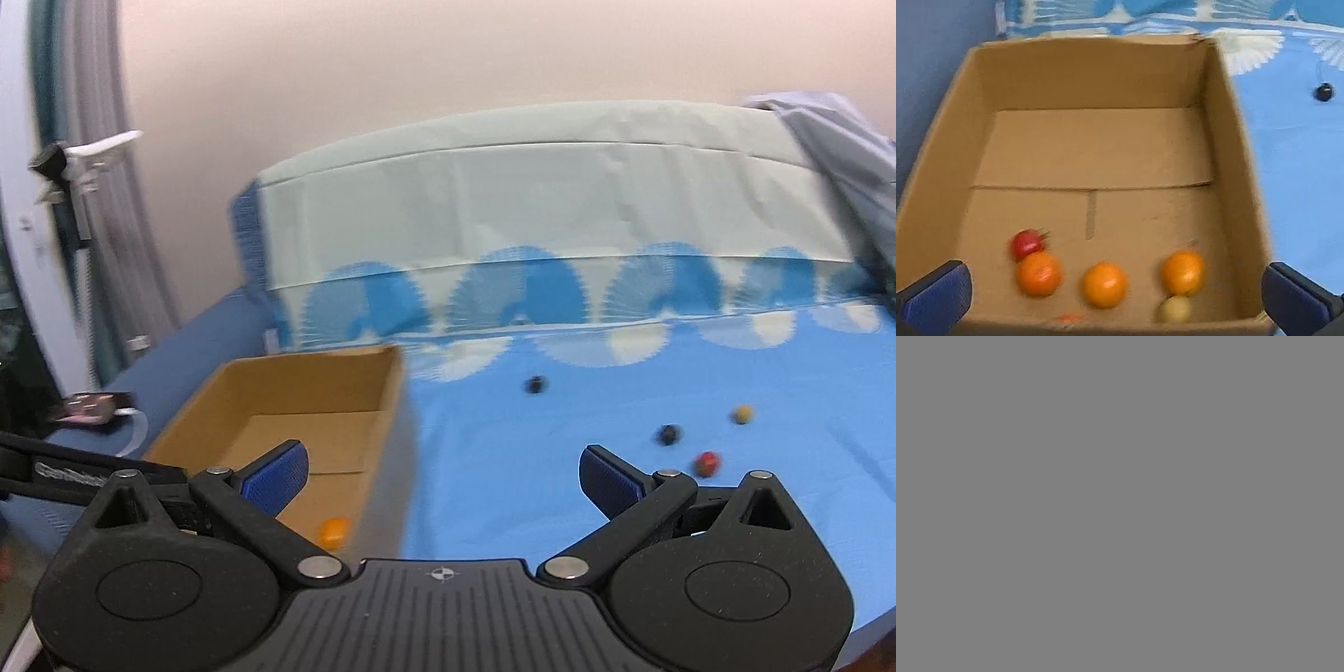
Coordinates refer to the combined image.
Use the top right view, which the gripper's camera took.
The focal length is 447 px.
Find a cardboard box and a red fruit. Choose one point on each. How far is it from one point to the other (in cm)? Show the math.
Cardboard box: pixel (934, 170), depth ≈ 38.8 cm
Red fruit: pixel (1027, 244), depth ≈ 39.1 cm
Difference across the image ≈ 11.0 cm
Depth difference = 39.1 - 38.8 = 0.3 cm
Straight-line distance = sqrt(difference across the image^2 + depth difference^2) = sqrt(11.0^2 + 0.3^2) = 11.0 cm
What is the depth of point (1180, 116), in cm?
54.1
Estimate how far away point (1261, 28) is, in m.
0.683
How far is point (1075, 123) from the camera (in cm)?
54.1
